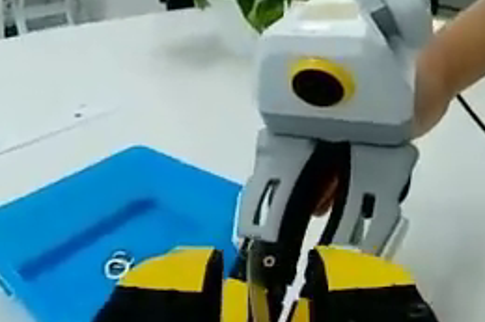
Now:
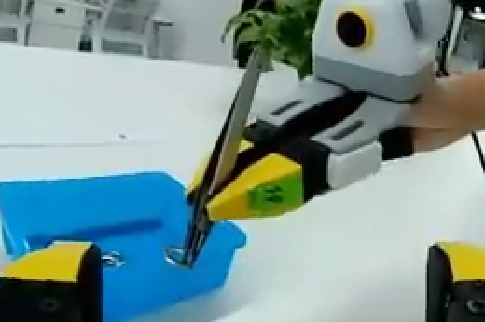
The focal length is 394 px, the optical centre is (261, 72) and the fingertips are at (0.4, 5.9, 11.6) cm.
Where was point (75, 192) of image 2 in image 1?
[53, 200]
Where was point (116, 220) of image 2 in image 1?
[103, 215]
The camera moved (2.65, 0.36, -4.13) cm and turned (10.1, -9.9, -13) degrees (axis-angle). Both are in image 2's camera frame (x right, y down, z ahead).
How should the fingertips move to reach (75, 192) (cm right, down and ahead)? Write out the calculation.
Match in image 1: (53, 200)
Lens distortion: too large to triangulate
Depth ≈ 29.3 cm
Right of the camera ≈ -15.6 cm
Down from the camera ≈ 10.1 cm
From the fingertips = (right, down, depth) - fingertips = (-15.6, 10.1, 29.3) - (0.4, 5.9, 11.6) = (-16.0, 4.2, 17.7) cm
Between the fingers? no
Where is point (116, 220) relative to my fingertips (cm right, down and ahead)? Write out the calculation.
Match in image 1: (103, 215)
Lens distortion: too large to triangulate
Depth ≈ 32.4 cm
Right of the camera ≈ -13.2 cm
Down from the camera ≈ 13.6 cm
From the fingertips = (right, down, depth) - fingertips = (-13.2, 13.6, 32.4) - (0.4, 5.9, 11.6) = (-13.6, 7.7, 20.8) cm
Between the fingers? no
